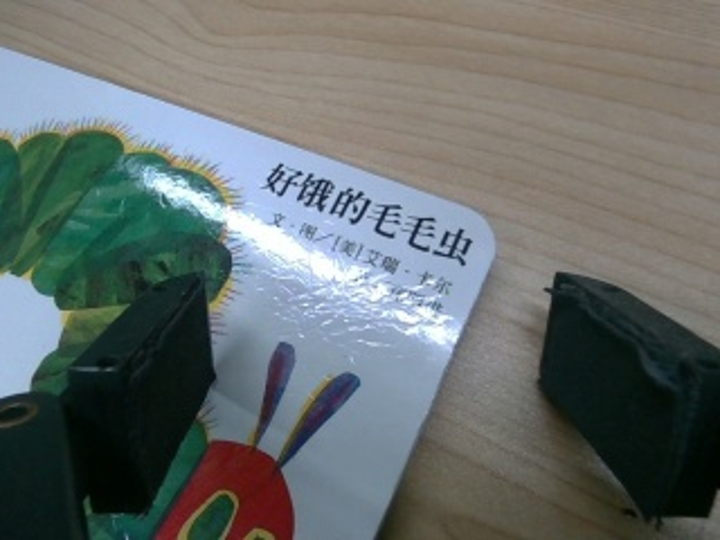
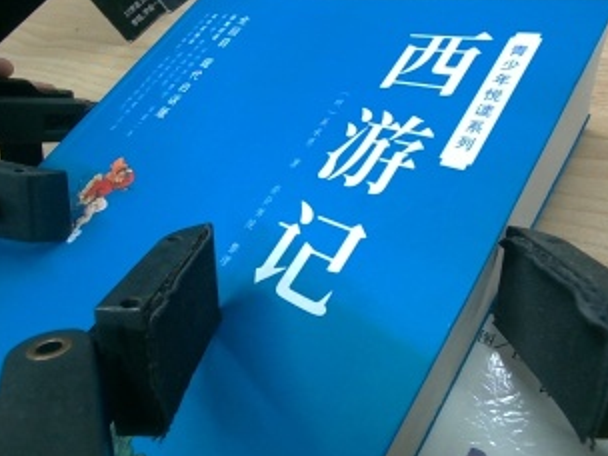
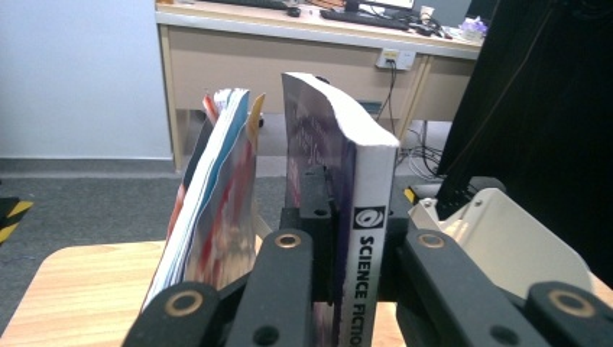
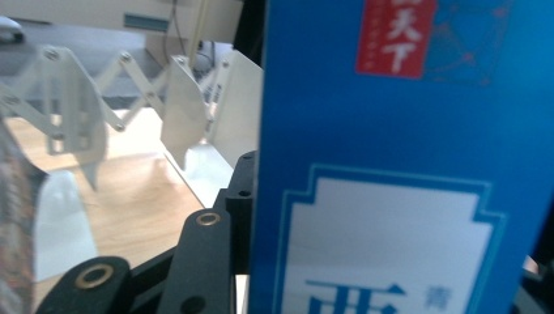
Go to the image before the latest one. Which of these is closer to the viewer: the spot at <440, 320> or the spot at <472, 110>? the spot at <440, 320>
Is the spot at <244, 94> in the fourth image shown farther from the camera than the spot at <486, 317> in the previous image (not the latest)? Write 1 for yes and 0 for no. 1
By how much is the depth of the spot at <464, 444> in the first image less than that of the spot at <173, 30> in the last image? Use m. 1.441 meters
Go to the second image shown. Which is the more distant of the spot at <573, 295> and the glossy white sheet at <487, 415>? the glossy white sheet at <487, 415>
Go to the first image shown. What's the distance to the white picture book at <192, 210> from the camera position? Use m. about 0.115 meters
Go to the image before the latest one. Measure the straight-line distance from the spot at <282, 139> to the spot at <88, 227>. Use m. about 1.114 meters
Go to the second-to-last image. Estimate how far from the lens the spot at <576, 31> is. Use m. about 1.185 meters
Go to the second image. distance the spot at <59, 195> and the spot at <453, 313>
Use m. about 0.124 meters
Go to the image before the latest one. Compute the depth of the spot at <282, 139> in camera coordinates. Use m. about 1.971 meters
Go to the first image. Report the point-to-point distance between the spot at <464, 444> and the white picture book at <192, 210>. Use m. about 0.081 meters
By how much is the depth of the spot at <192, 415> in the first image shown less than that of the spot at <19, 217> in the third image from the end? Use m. 0.055 meters
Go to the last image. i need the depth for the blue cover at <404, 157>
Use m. about 0.046 meters
